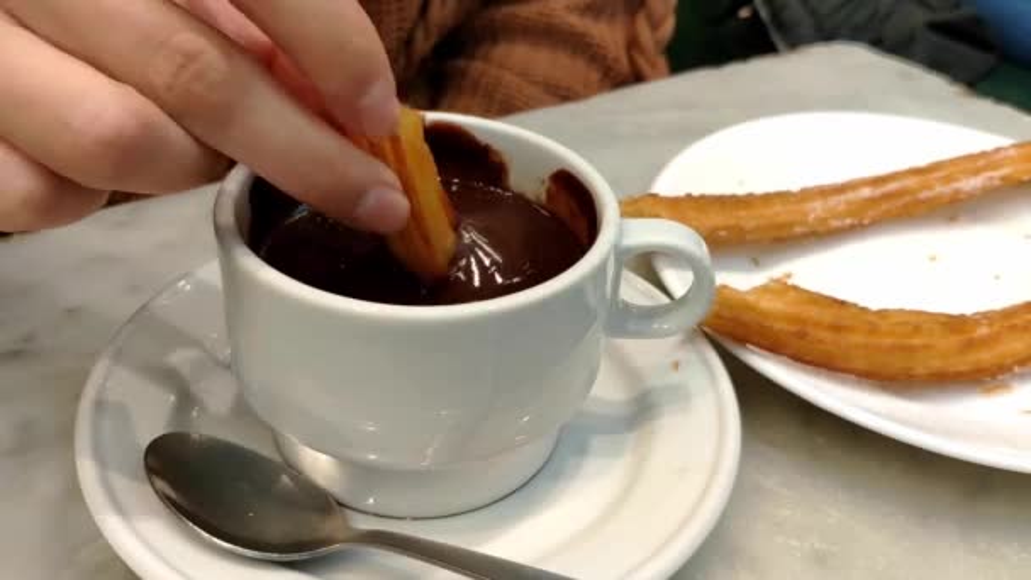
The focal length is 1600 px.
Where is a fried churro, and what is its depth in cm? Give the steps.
Location: (423, 199)
Endpoints: (402, 109), (438, 278)
Apparent span = sqrt((438 - 402)**2 + (278 - 109)**2) = 173 px
Real span ~ 3.7 cm
Depth = focal length * real span / apparent span = 1600 * 3.7 / 173 = 34.2 cm
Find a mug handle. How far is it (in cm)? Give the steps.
Location: (670, 311)
Endpoints: (650, 336), (670, 221)
Apparent span = sqrt((670 - 650)**2 + (336 - 221)**2) = 117 px
Real span ~ 2.7 cm
Depth = focal length * real span / apparent span = 1600 * 2.7 / 117 = 36.9 cm
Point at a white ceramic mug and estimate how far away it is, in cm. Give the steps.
Location: (441, 358)
Endpoints: (248, 399), (713, 280)
Apparent span = sqrt((713 - 248)**2 + (399 - 280)**2) = 480 px
Real span ~ 9.8 cm
Depth = focal length * real span / apparent span = 1600 * 9.8 / 480 = 32.7 cm
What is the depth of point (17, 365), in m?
0.392
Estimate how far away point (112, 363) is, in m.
0.366
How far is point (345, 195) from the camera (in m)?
0.329
